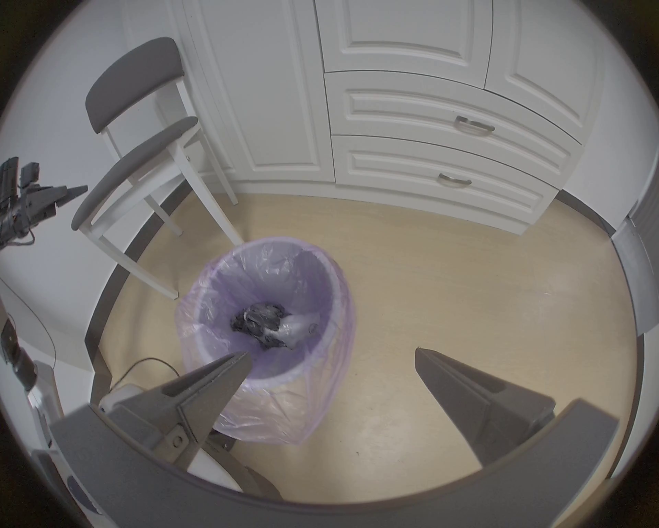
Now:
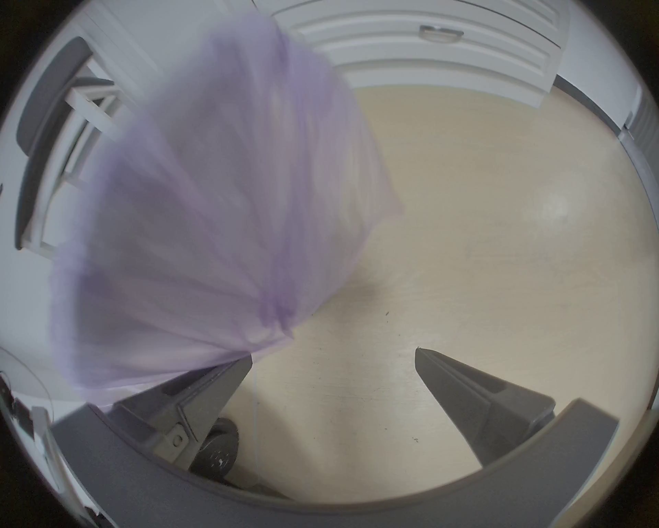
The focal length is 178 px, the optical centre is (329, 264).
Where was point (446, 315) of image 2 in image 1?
[389, 383]
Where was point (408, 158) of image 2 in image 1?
[395, 282]
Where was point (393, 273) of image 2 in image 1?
[365, 354]
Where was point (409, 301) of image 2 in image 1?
[370, 371]
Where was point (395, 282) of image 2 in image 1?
[365, 359]
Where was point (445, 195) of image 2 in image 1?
[410, 313]
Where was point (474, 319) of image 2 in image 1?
[405, 390]
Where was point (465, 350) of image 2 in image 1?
[397, 406]
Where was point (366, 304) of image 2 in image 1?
[346, 367]
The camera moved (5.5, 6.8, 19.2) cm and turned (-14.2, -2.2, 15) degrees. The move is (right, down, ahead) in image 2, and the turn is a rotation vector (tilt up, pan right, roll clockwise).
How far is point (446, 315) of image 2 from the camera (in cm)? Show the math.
Match in image 1: (389, 383)
Lens distortion: too large to triangulate
Estimated depth ≈ 20.2 cm
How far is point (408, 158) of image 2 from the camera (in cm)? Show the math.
Match in image 1: (395, 282)
Lens distortion: too large to triangulate
Estimated depth ≈ 27.3 cm
